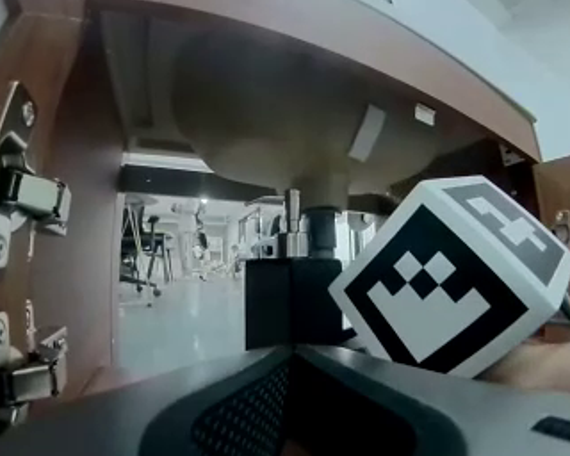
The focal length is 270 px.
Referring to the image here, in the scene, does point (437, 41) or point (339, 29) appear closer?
point (339, 29)

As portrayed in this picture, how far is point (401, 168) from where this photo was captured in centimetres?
33.9

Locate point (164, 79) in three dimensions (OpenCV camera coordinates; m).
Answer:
(-0.132, -0.162, 0.257)

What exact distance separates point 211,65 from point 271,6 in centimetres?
10.3

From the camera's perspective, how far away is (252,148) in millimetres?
289

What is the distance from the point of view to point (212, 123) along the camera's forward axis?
0.27m

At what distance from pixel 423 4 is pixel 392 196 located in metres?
3.74

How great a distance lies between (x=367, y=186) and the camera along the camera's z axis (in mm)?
373

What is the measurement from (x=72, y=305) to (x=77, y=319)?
2.4cm

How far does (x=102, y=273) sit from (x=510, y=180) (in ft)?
1.97

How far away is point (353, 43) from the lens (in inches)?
6.20

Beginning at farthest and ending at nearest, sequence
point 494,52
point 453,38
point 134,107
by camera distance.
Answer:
point 453,38 → point 494,52 → point 134,107

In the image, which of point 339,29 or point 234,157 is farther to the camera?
point 234,157

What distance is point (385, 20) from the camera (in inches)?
7.02

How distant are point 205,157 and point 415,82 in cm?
25.1

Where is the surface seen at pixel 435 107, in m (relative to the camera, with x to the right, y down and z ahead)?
(0.129, -0.103, 0.200)

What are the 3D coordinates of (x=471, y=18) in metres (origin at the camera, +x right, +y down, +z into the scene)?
(1.983, -2.216, 2.053)

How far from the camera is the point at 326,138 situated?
0.27 meters

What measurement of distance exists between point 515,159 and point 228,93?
42.8 cm

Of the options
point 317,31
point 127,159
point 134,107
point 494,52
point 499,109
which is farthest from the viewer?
point 494,52

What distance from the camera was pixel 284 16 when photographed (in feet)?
0.45

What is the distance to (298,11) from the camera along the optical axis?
0.467 feet
